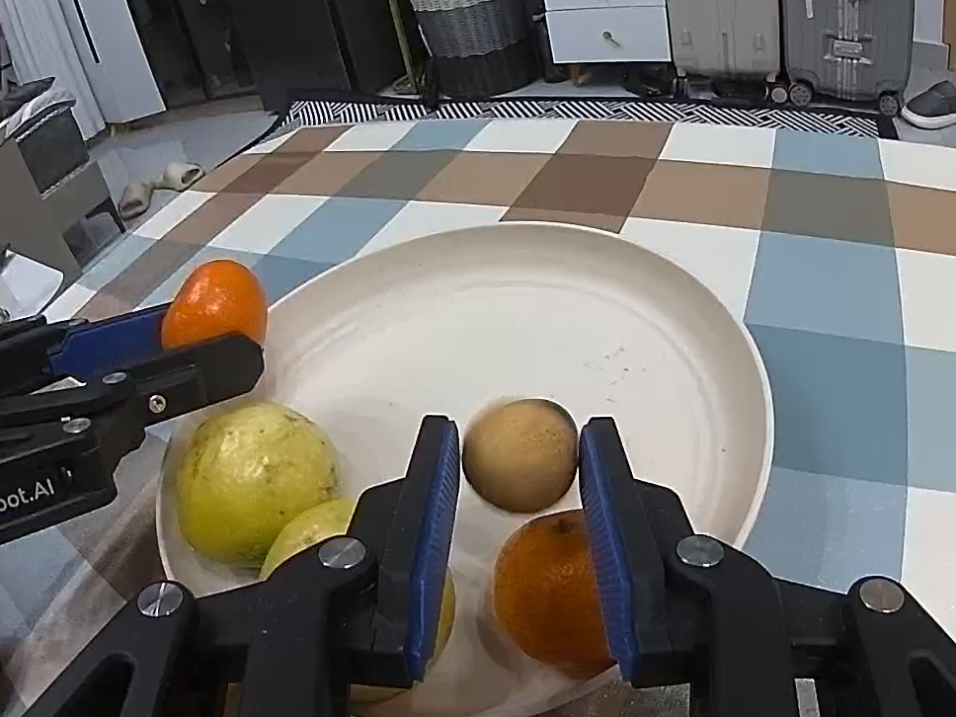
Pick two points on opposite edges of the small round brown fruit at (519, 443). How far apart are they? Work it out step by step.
Real size ≈ 2.2 cm
Edge pixels: (519, 400), (519, 513)
Apparent size = 513 - 400 = 113 px
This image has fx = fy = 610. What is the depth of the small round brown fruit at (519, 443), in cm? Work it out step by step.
Depth = focal length · real size / apparent size = 610 · 2.2 / 113 = 11.9 cm
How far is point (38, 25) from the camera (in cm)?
212.5
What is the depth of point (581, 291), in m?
0.23
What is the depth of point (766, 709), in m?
0.05
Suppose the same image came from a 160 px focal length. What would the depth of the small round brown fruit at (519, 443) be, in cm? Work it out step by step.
Depth = focal length · real size / apparent size = 160 · 2.2 / 113 = 3.1 cm
